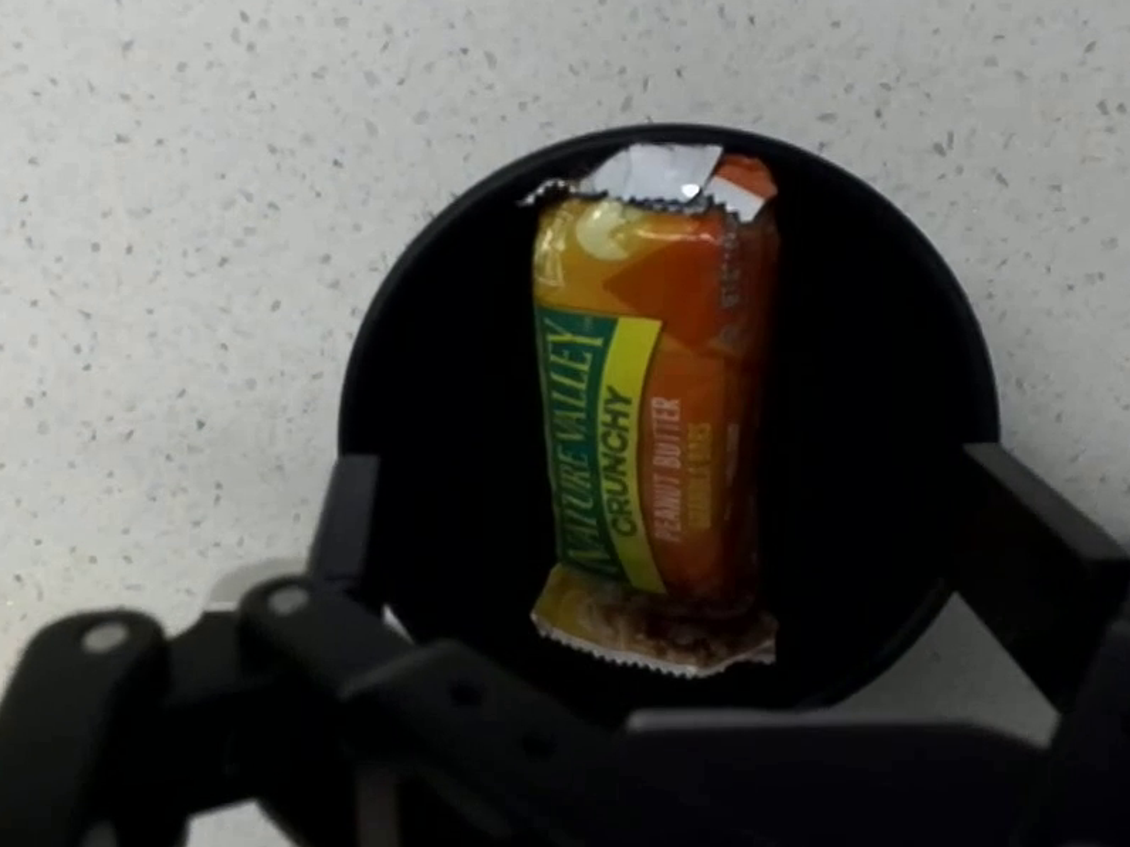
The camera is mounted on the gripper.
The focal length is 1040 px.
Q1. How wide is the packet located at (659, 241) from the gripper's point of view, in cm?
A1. Approximately 3.9 centimeters.

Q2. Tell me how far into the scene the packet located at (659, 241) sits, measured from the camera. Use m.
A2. Estimated at 0.173 meters.

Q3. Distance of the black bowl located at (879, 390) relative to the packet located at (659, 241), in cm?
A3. Straight line: 6.5 centimeters.

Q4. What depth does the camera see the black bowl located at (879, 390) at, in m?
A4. The depth is 0.206 meters.

